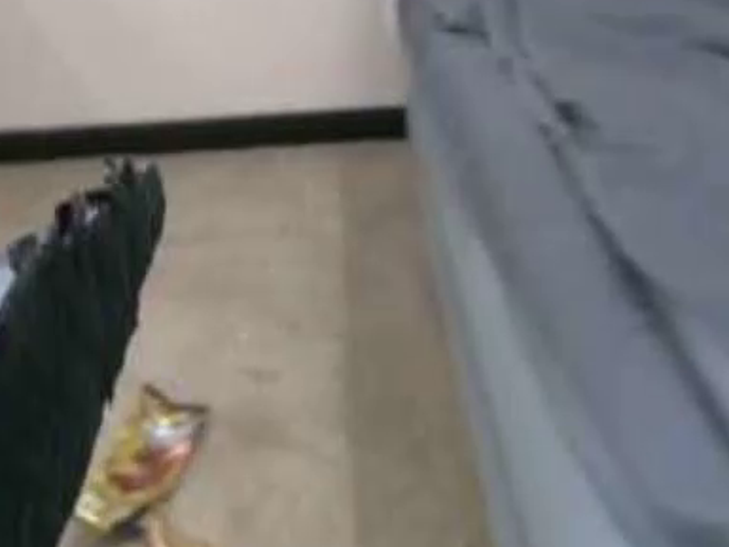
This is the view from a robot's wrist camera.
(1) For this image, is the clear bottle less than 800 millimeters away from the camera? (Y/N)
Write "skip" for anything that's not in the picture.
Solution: skip
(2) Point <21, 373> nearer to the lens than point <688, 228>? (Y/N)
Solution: Y
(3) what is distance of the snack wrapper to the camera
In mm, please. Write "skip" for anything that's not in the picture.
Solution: 979
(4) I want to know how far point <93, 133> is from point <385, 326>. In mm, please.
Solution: 777
